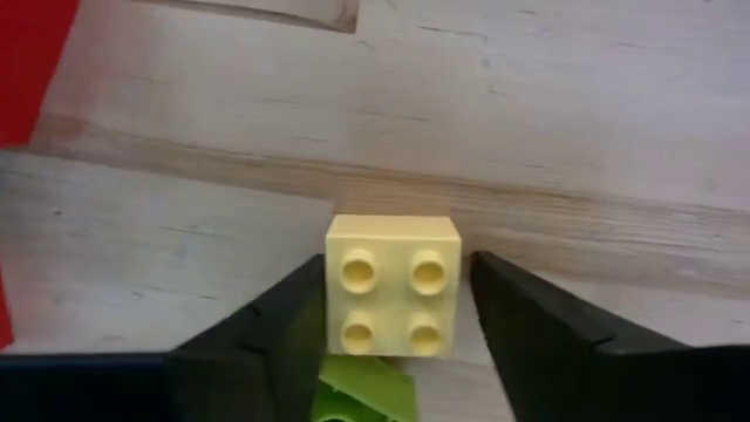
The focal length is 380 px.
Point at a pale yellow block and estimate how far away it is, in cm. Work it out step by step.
Pixel: (391, 253)
Endpoints: (391, 354), (394, 216)
Size in pixels = sqrt((394 - 391)**2 + (354 - 216)**2) = 138 px
Real size ~ 3.4 cm
Distance = focal length * real size / size in pixels = 380 * 3.4 / 138 = 9.4 cm
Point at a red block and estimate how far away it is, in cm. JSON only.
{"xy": [35, 19], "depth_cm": 8.8}
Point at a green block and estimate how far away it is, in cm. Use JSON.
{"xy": [366, 392], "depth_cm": 9.5}
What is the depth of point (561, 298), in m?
0.08
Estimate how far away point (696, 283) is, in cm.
10.7
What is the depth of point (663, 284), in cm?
10.8
